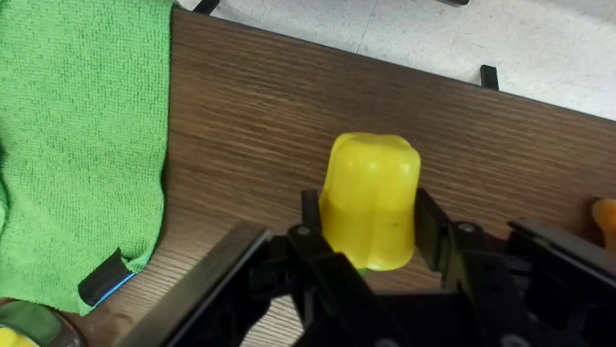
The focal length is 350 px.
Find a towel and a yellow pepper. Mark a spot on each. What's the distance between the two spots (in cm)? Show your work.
Towel: pixel (84, 48), depth ≈ 20.4 cm
Yellow pepper: pixel (366, 203), depth ≈ 15.4 cm
Difference across the image ≈ 17.7 cm
Depth difference = 20.4 - 15.4 = 5.0 cm
Distance = √(difference across the image² + depth difference²) = √(17.7² + 5.0²) = 18.4 cm
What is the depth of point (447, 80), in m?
0.181
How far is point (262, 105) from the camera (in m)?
0.200
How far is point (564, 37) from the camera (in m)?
0.791
